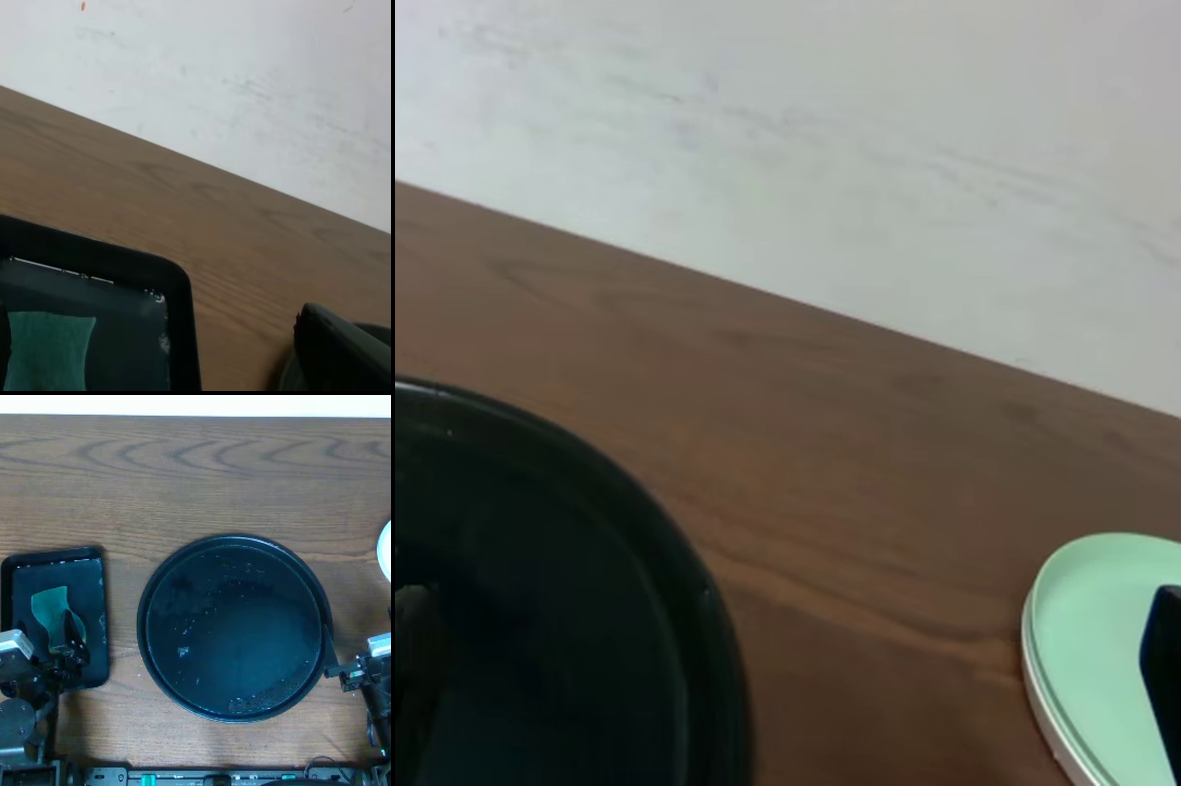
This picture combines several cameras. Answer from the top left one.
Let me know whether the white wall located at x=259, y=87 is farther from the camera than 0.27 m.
yes
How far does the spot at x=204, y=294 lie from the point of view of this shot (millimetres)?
354 mm
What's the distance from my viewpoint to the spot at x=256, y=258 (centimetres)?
45 cm
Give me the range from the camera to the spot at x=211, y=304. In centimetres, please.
35 cm
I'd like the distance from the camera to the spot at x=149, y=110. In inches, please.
23 in
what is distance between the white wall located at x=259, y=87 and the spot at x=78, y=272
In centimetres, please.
41 cm
